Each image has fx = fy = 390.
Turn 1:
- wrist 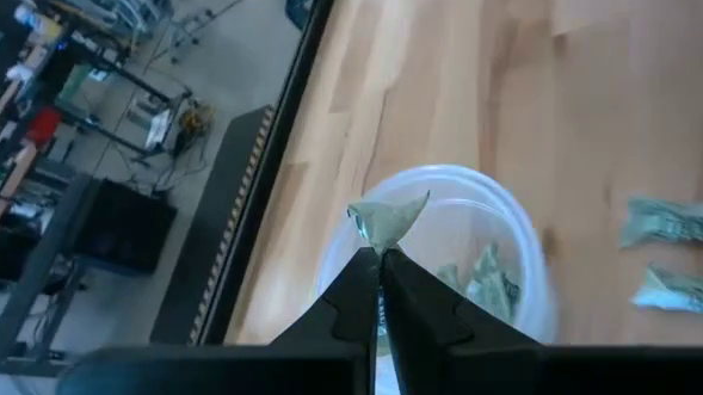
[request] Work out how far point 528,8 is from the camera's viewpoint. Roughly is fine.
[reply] Around 0.3 meters
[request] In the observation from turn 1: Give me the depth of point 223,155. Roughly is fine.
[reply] Around 2.4 meters
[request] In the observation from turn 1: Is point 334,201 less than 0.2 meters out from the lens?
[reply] No
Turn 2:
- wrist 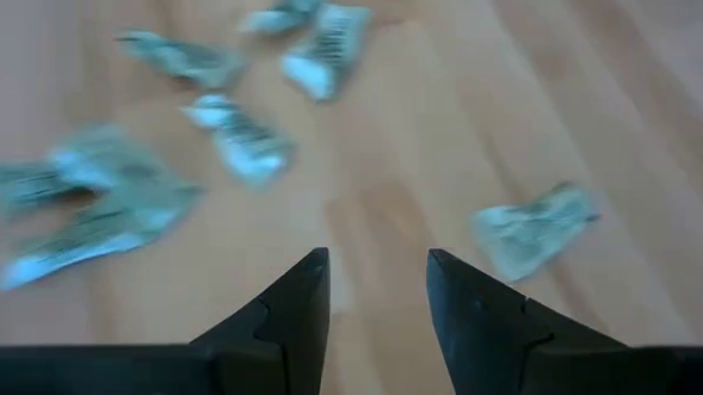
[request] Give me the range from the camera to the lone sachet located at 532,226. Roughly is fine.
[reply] Around 0.2 meters
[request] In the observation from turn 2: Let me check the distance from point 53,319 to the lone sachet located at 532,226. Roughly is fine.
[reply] Around 0.2 meters
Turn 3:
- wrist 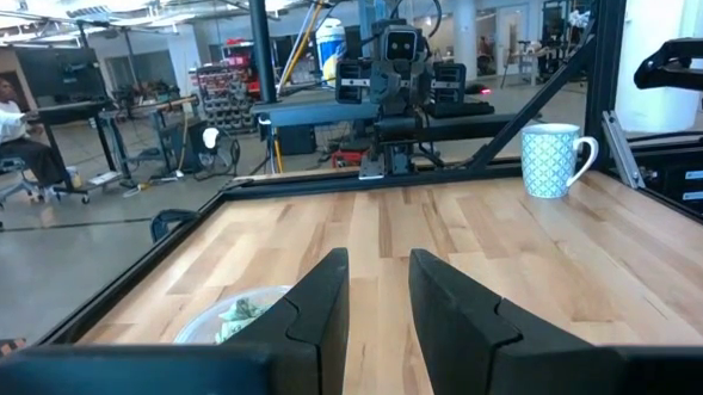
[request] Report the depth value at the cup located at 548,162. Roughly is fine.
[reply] Around 0.5 meters
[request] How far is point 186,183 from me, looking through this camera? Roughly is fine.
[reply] Around 3.0 meters
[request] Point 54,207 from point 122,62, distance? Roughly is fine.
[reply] Around 1.4 meters
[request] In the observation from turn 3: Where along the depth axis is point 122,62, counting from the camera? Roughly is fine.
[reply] Around 3.4 meters
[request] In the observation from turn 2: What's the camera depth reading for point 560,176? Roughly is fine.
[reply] Around 0.2 meters
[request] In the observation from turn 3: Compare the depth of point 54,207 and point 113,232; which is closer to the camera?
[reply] Point 113,232
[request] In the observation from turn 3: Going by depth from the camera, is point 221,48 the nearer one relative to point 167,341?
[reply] No
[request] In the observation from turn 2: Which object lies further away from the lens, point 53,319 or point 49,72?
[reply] Point 49,72
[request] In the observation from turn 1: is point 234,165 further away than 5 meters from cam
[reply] No
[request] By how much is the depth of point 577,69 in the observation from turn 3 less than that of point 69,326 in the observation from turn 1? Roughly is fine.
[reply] 2.3 meters
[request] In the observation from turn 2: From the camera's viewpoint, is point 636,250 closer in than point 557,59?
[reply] Yes
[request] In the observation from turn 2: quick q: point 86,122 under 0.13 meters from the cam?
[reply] No
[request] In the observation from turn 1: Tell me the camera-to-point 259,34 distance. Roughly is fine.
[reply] Around 2.8 meters
